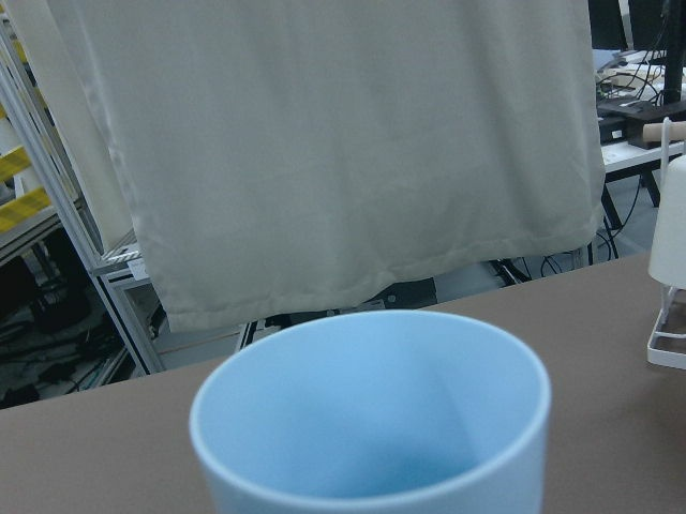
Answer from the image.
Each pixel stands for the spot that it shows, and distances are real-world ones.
Question: Please compute the straight-line distance between the point at <161, 494> and the point at <502, 435>.
Answer: ~14.1 inches

Question: From this vantage point, how far off is the point at <351, 229>?
Answer: ~43.7 inches

Question: Can you tell if the point at <161, 494> is closer to the camera than the point at <637, 262>? (Y/N)
Answer: Y

